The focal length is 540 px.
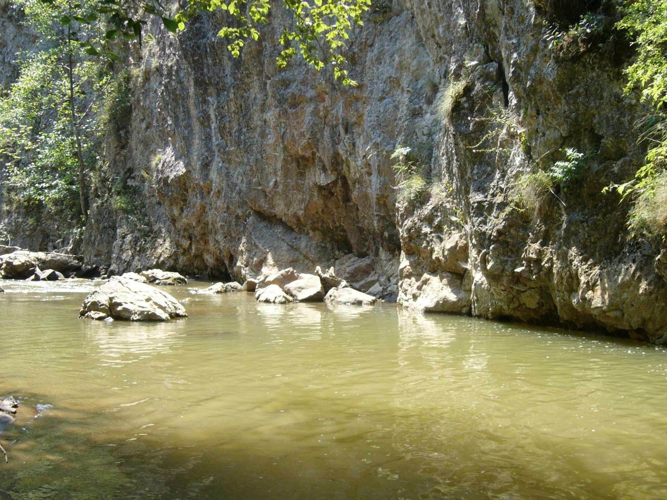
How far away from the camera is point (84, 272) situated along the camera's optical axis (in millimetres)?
24547

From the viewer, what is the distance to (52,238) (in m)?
30.0

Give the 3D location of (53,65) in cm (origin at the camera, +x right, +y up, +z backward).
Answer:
(-1472, 971, -2833)

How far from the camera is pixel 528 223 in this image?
29.0 ft

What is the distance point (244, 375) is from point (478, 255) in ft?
19.0

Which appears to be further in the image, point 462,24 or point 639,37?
point 462,24

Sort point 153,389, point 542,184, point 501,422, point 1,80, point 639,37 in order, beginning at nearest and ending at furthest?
point 501,422, point 153,389, point 639,37, point 542,184, point 1,80

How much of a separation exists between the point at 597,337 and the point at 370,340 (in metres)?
3.27

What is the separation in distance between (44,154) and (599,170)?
28.4m

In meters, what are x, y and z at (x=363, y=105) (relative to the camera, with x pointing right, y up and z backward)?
(0.83, 4.08, -15.23)

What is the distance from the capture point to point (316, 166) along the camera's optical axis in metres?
17.5

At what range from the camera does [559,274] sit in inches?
319

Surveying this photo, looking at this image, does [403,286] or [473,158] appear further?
[403,286]

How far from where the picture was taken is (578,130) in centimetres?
788

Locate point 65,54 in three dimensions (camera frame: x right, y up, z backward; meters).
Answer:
(-14.75, 10.77, -29.66)

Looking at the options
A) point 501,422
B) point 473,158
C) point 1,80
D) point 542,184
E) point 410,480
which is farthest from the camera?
point 1,80

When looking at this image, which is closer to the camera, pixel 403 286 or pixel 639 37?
pixel 639 37

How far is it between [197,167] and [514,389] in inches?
727

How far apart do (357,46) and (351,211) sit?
4.86 meters

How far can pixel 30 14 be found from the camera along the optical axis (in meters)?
29.3

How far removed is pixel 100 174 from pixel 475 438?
27.6 meters

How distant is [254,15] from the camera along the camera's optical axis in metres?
5.78

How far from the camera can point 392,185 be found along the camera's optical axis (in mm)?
14125
